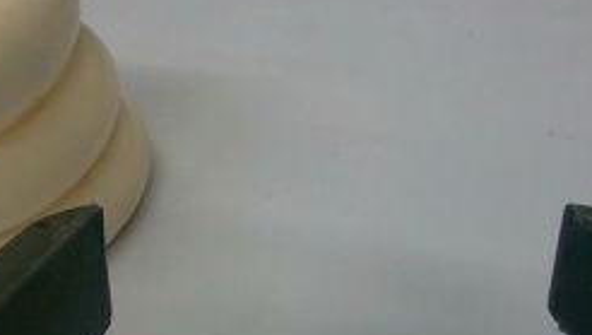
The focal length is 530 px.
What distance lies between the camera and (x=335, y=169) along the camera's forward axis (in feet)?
0.677

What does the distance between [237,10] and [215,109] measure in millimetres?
78

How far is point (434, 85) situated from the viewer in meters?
0.230

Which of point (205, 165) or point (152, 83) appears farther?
point (152, 83)

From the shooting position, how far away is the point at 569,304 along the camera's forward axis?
0.086m

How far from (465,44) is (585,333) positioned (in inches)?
7.28

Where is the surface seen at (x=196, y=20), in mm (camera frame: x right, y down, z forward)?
(-55, -80, 291)

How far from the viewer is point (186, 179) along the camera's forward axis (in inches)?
8.41

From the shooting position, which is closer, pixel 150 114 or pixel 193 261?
pixel 193 261

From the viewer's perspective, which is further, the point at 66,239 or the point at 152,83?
the point at 152,83

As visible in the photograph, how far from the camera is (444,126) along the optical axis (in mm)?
214

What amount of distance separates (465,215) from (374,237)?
1.30 inches

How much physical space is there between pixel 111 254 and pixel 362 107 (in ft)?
0.389

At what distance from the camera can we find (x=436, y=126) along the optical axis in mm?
214

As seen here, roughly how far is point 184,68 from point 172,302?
0.424ft

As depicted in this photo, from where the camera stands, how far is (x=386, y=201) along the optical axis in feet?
0.634

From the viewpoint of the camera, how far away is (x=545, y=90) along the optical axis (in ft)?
0.721

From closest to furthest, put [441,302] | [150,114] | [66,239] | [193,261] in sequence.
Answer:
1. [66,239]
2. [441,302]
3. [193,261]
4. [150,114]

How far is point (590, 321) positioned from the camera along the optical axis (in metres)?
0.082

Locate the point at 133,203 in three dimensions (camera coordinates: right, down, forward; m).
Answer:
(-0.060, 0.013, 0.191)

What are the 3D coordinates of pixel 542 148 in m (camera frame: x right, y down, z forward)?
(0.093, -0.007, 0.200)

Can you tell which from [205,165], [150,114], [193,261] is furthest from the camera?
[150,114]

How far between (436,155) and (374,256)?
0.051 metres
